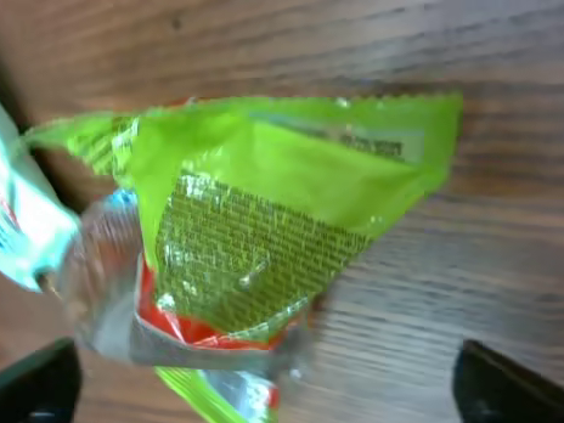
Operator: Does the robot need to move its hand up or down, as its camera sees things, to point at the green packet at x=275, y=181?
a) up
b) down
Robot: a
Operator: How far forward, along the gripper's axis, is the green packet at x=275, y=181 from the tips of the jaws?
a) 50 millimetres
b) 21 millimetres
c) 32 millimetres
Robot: b
